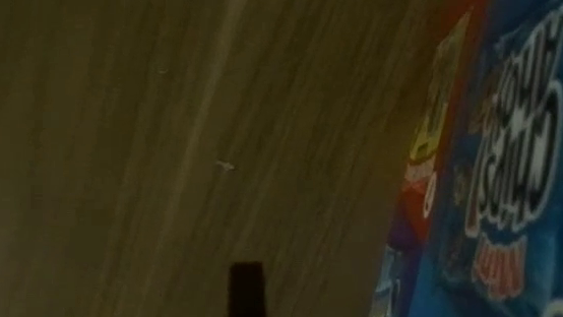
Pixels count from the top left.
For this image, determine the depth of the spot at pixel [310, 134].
32 centimetres
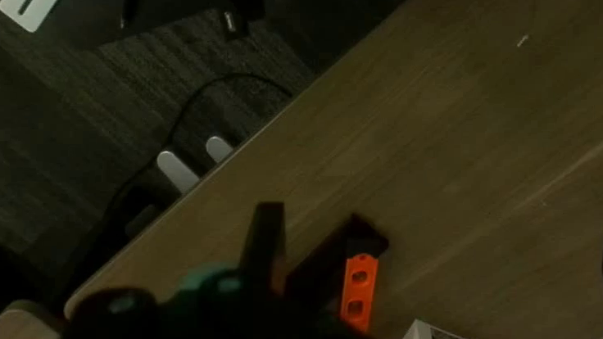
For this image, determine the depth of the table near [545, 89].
68 centimetres
